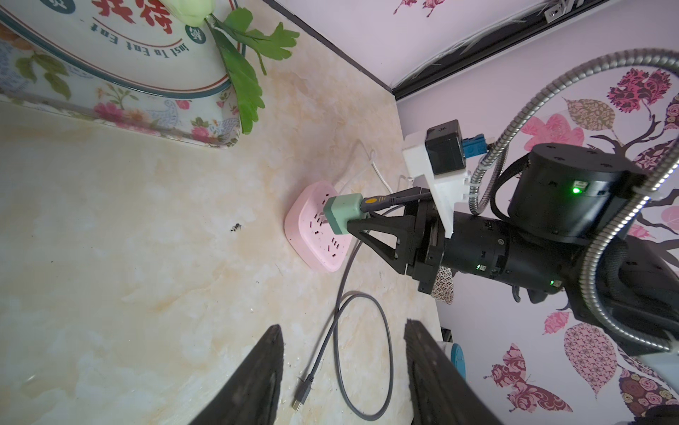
TCP lateral offset to the pink power strip ... 25 mm to the left
fingertips to the connector at <302, 390> along approach axis ... 88 mm
up/down move to align with the connector at <302, 390> (tool frame) ... 210 mm down
the connector at <302, 390> lateral displacement from the jaws ... 45 mm to the left
the pink power strip along-axis offset from the jaw tips ... 183 mm
